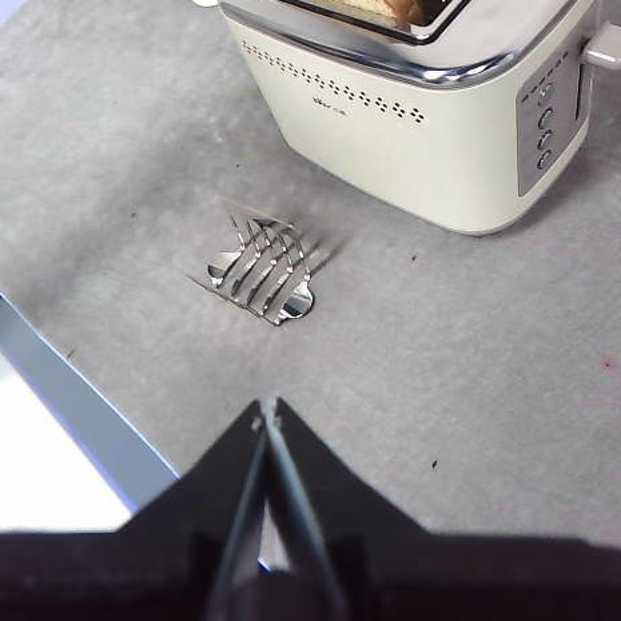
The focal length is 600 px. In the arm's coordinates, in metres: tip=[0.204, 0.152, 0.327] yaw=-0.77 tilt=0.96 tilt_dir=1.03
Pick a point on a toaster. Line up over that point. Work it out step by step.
Toaster: pixel (452, 114)
Where the gripper would land: (414, 599)
Offset right in the image ≈ 0.063 m
Offset up in the image ≈ 0.234 m
Image right, in the arm's axes = (cos(yaw), sin(yaw)) = (cos(-0.77), sin(-0.77)) = (0.718, -0.696)
Image up, in the arm's axes = (-sin(yaw), cos(yaw)) = (0.696, 0.718)
Move = offset right × image right + offset up × image up = 0.063 × (0.718, -0.696) + 0.234 × (0.696, 0.718) = (0.208, 0.124) m
Target = tip + move = (0.204, 0.152) + (0.208, 0.124) = (0.412, 0.276) m
Length of the move = √(0.208² + 0.124²) = 0.242 m
Lined up before the move (within 0.02 m)? 0.242 ≥ 0.02, so no
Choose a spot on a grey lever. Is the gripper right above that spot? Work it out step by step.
Grey lever: pixel (614, 46)
Where the gripper would land: (414, 599)
Offset right in the image ≈ 0.160 m
Offset up in the image ≈ 0.272 m
Image right, in the arm's axes = (cos(yaw), sin(yaw)) = (cos(-0.77), sin(-0.77)) = (0.718, -0.696)
Image up, in the arm's axes = (-sin(yaw), cos(yaw)) = (0.696, 0.718)
Move = offset right × image right + offset up × image up = 0.160 × (0.718, -0.696) + 0.272 × (0.696, 0.718) = (0.304, 0.084) m
Target = tip + move = (0.204, 0.152) + (0.304, 0.084) = (0.508, 0.236) m
Length of the move = √(0.304² + 0.084²) = 0.315 m
Lined up (within 0.02 m)? 0.315 ≥ 0.02, so no
